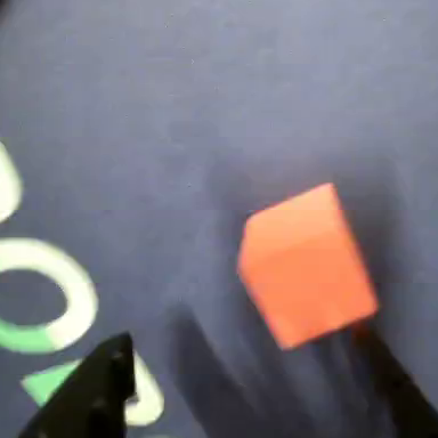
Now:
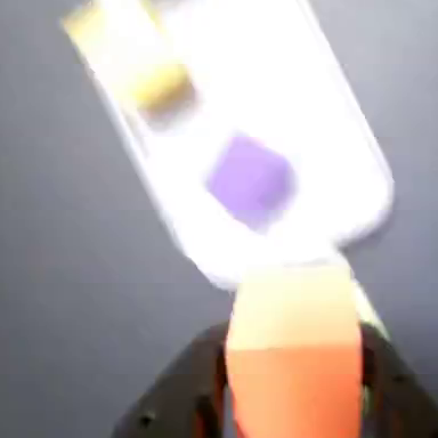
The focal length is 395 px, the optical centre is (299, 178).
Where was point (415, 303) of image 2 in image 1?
[123, 56]
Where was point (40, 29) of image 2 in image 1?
out of view
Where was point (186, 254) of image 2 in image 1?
out of view
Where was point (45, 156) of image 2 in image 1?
out of view
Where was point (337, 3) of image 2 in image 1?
out of view
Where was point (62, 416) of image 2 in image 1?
out of view
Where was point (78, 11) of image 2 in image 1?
out of view
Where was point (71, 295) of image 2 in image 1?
out of view
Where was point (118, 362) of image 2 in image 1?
out of view
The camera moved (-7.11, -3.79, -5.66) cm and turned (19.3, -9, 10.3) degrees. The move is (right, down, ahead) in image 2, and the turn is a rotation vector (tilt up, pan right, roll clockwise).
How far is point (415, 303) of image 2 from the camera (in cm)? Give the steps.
In image 1: (123, 56)
Lens distortion: small
With the camera's turn undone = (123, 56) rotated by (-19.3, 9, -10.3) degrees = (192, 220)
Disparity in x = 192 - 415 = -223 px
Pixels from centre = 192 - 299 = -107 px
Depth = (focal length × move right - pixels from centre × move ahead) / disparity = (395 × (-7.11) - (-107) × (-5.66)) / (-223) = (-2808.45 - 605.62) / (-223) = -3414.07 / (-223) = 15.3 cm
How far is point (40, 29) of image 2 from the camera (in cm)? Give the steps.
In image 1: out of view, so can't triangulate
Depth ≈ 18.6 cm
